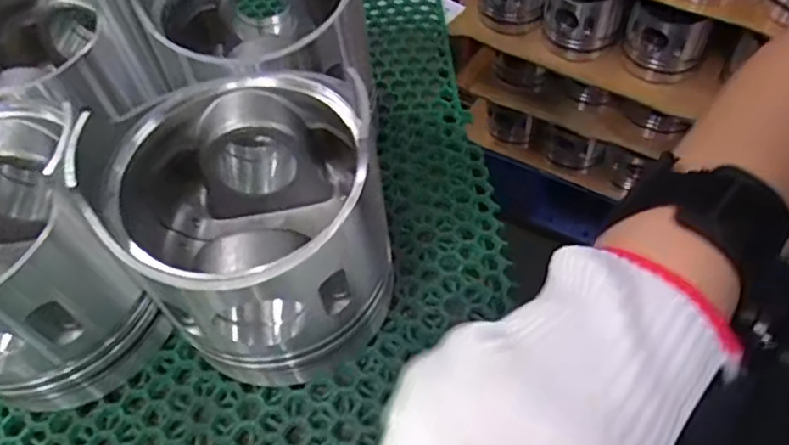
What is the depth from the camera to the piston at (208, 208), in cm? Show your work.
Edge pixels: (65, 183), (380, 183)
True size across the view ≈ 13.1 cm
Apparent size = 380 − 65 = 315 px
Focal length ≈ 600 px
Distance from the camera = focal length × true size / apparent size = 600 × 13.1 / 315 = 25.0 cm
